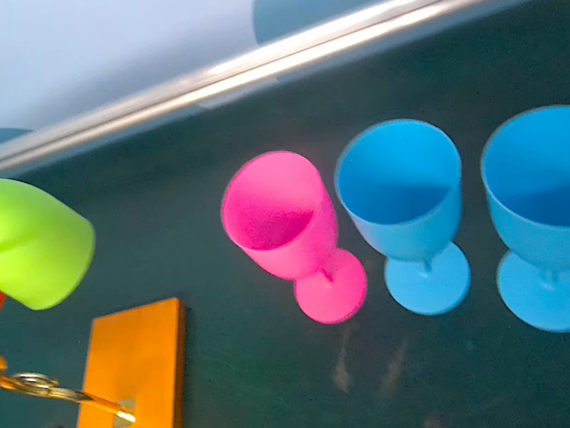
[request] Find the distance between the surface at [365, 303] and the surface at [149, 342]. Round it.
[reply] Roughly 24 cm in a straight line.
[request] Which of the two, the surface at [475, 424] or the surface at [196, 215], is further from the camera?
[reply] My answer is the surface at [196, 215].
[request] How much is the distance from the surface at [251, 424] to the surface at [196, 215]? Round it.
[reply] About 25 cm apart.
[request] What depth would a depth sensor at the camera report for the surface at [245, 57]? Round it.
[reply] It's roughly 60 cm from the lens.
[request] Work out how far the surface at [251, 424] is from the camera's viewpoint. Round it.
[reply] It's about 46 cm away.
